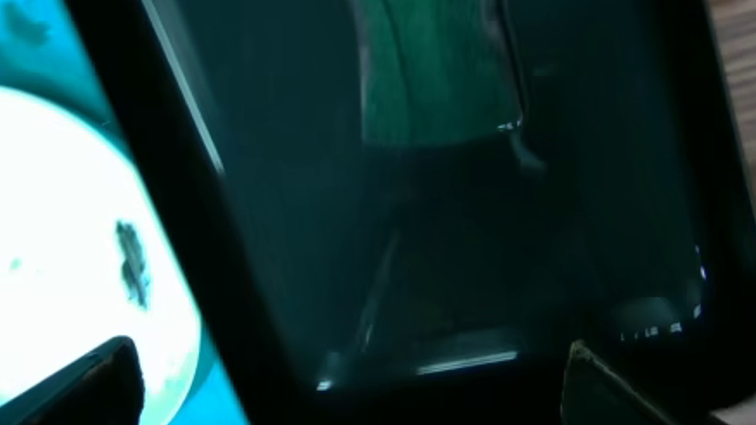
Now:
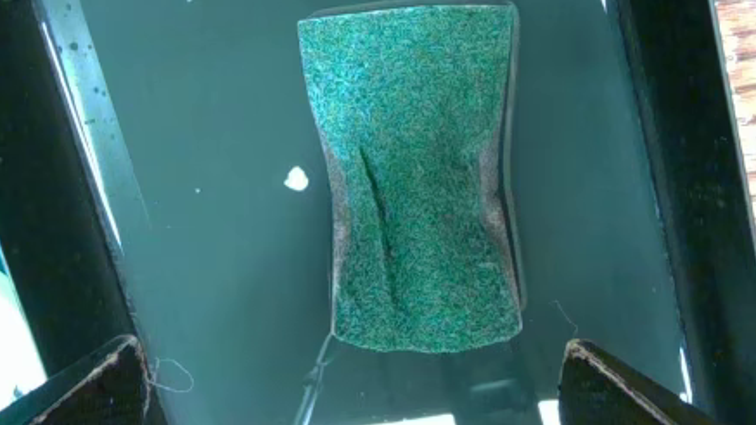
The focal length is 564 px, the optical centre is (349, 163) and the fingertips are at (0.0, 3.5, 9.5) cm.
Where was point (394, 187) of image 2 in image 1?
[403, 5]
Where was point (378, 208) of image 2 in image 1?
[391, 25]
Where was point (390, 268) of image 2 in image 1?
[405, 76]
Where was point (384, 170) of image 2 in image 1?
out of view
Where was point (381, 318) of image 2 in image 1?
[402, 119]
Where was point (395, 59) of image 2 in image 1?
out of view
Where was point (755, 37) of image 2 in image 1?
out of view
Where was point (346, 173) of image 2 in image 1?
[364, 0]
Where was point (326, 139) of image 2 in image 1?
out of view
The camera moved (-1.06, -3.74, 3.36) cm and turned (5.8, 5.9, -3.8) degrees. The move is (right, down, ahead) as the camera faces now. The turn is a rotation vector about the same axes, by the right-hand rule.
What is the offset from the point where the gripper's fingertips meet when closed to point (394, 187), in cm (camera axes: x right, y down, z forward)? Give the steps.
In image 1: (403, 5)
Lens distortion: small
Corrected for the turn = (403, 5) rotated by (-5.8, -5.9, 3.8) degrees = (352, 68)
Shift in y = 68 - 187 = -119 px
Pixels from centre = 68 - 163 = -95 px
Depth = (focal length · move down - pixels from centre · move ahead) / shift = (564 · (-3.74) - (-95) · 3.36) / (-119) = (-2109.36 - (-319.2)) / (-119) = -1790.16 / (-119) = 15.0 cm
Right of the camera = (x - centre x) · depth / focal length = (394 - 349) · 15.0 / 564 = 1.2 cm
Down from the camera = (y - centre y) · depth / focal length = (187 - 163) · 15.0 / 564 = 0.6 cm
From the fingertips = (right, down, depth) - fingertips = (1.2, 0.6, 15.0) - (0.0, 3.5, 9.5) = (1.2, -2.9, 5.5) cm
Between the fingers? no
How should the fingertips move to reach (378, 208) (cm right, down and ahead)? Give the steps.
In image 1: (391, 25)
Lens distortion: small
Corrected for the turn = (391, 25) rotated by (-5.8, -5.9, 3.8) degrees = (340, 86)
Shift in y = 86 - 208 = -122 px
Pixels from centre = 86 - 163 = -77 px
Depth = (focal length · move down - pixels from centre · move ahead) / shift = (564 · (-3.74) - (-77) · 3.36) / (-122) = (-2109.36 - (-258.72)) / (-122) = -1850.64 / (-122) = 15.2 cm
Right of the camera = (x - centre x) · depth / focal length = (378 - 349) · 15.2 / 564 = 0.8 cm
Down from the camera = (y - centre y) · depth / focal length = (208 - 163) · 15.2 / 564 = 1.2 cm
From the fingertips = (right, down, depth) - fingertips = (0.8, 1.2, 15.2) - (0.0, 3.5, 9.5) = (0.8, -2.3, 5.7) cm
Between the fingers? no
